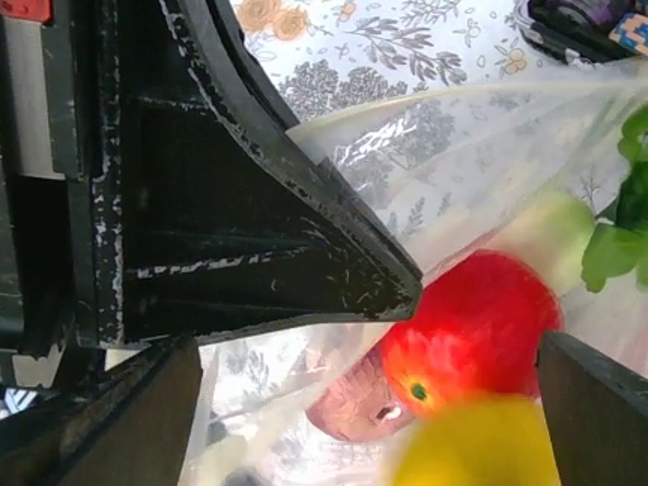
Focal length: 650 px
which farther the spot at <340, 78> or the spot at <226, 223>	the spot at <340, 78>
the spot at <290, 167> depth value	142 millimeters
estimated depth of the spot at <233, 292>	164 millimeters
the spot at <618, 467> camera range	98 millimeters
depth at the spot at <626, 12>	344 millimeters
the spot at <618, 467> to the spot at <14, 24> dist	117 millimeters
distance from the spot at <290, 167> to the spot at <233, 292>	40 millimeters
